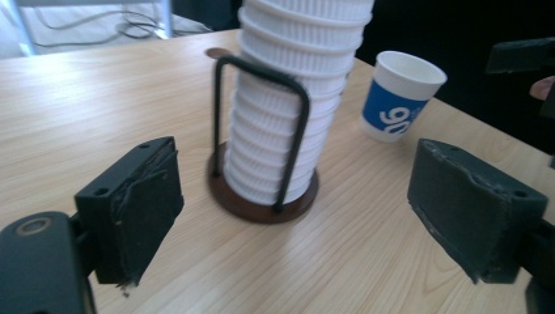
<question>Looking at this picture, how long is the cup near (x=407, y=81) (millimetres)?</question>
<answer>about 107 mm</answer>
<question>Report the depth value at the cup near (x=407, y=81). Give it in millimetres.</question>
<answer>about 298 mm</answer>
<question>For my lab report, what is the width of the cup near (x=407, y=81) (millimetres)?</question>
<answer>about 65 mm</answer>
